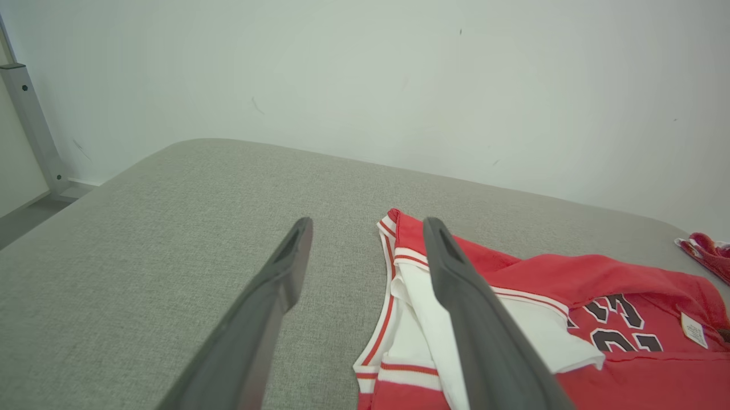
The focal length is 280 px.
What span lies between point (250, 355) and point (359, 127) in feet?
1.91

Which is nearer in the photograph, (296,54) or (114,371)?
(114,371)

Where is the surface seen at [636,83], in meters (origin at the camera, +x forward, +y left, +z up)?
(0.557, -0.579, 0.239)

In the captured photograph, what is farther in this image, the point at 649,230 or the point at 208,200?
the point at 649,230

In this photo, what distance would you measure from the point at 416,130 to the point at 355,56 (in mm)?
197

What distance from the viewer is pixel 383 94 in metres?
0.58

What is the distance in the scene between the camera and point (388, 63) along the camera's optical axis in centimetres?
55.1

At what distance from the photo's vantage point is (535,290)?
23.9 cm

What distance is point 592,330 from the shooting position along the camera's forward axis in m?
0.24

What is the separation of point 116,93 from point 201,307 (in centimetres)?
63.4

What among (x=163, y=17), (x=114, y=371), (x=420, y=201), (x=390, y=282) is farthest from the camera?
(x=163, y=17)

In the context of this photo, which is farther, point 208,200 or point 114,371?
point 208,200

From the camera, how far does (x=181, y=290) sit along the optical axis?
0.690ft

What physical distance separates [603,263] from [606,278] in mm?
15

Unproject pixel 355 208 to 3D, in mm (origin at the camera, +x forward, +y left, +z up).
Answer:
(328, 9, -14)

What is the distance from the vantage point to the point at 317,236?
277 millimetres

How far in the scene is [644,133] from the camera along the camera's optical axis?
60.8 centimetres

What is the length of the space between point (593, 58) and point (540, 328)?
0.60m

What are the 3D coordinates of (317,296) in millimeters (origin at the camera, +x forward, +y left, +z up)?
(225, 36, -81)

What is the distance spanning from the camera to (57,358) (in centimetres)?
15.9

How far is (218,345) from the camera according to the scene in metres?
0.06

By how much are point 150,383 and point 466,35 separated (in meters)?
0.65

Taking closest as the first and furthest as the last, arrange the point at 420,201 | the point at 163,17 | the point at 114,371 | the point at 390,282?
1. the point at 114,371
2. the point at 390,282
3. the point at 420,201
4. the point at 163,17
